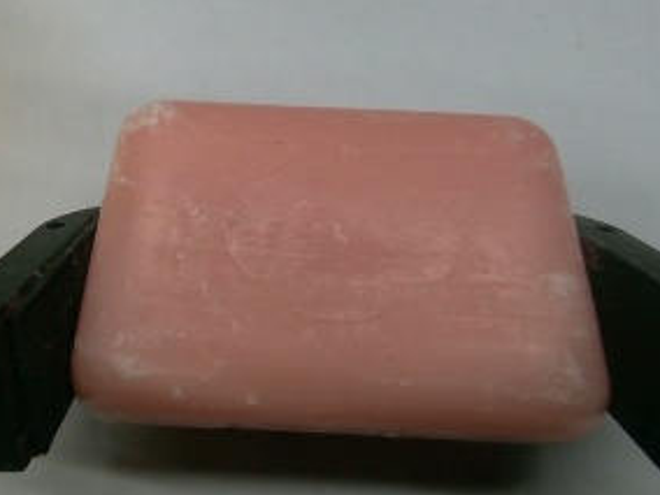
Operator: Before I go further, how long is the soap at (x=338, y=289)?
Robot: Around 0.070 meters.
